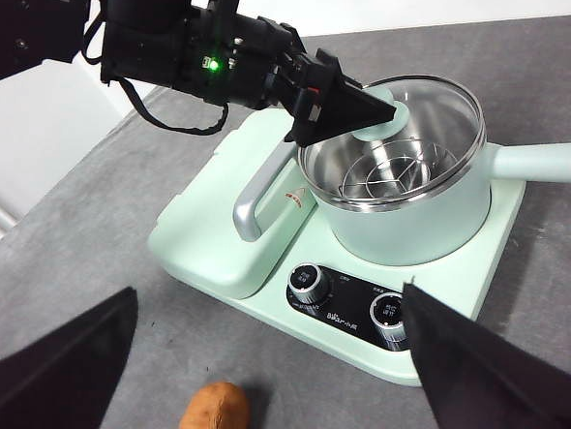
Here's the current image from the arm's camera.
Input: What forward advance puts the fingertips level with the griddle at (227, 230)?
Output: Around 31.5 cm.
Input: Give me the depth of the steel rack at (387, 178).
Output: Around 41.8 cm.
Input: Whether the steel rack at (387, 178) is to the gripper's right. Answer yes or no.
Output: Yes.
